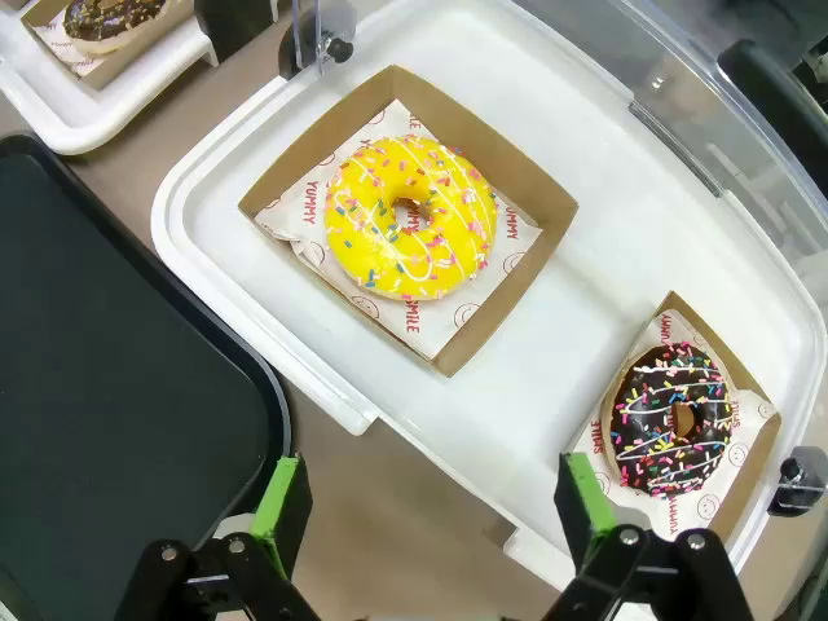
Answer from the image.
Question: What's the grasp width for the donut at 395,261, in centimeters?
Answer: 9.0 cm

